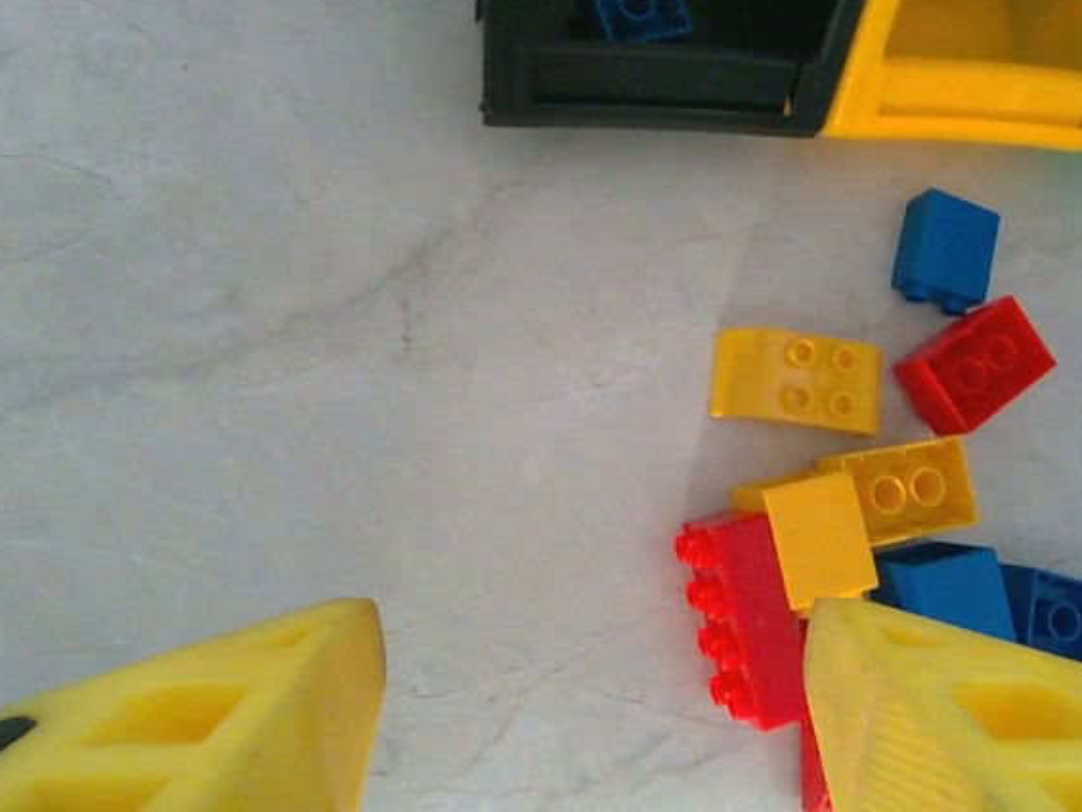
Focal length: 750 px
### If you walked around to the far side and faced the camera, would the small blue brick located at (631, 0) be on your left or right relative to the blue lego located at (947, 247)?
right

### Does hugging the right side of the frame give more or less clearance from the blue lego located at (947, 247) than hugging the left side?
less

